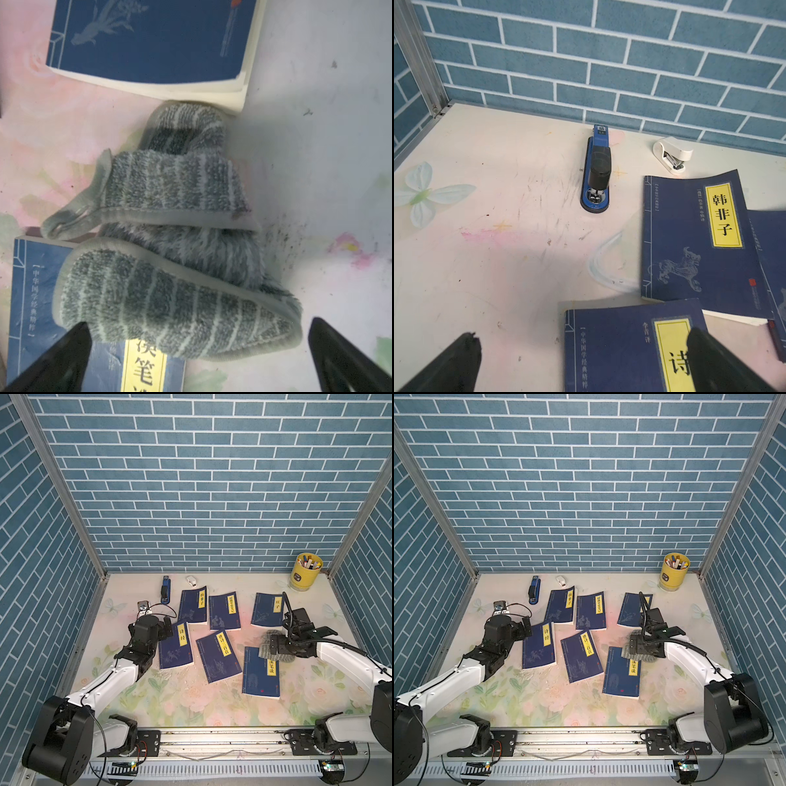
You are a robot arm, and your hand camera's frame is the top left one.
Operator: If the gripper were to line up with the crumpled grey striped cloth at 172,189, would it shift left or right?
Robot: left
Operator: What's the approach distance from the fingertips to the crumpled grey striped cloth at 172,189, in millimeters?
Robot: approximately 38 mm
